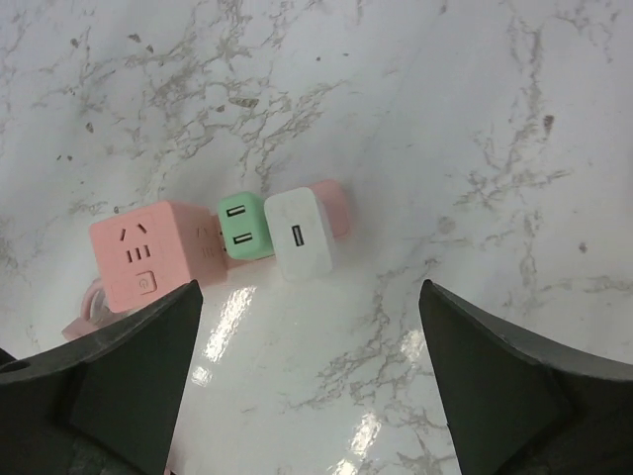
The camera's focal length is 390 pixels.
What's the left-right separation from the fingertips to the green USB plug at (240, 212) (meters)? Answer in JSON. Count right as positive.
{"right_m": -0.044}
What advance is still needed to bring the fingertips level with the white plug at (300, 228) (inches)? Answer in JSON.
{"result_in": 2.8}
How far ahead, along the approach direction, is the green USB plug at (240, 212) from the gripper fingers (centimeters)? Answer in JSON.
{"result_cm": 9.1}
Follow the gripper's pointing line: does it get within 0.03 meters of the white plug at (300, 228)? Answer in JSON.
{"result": false}
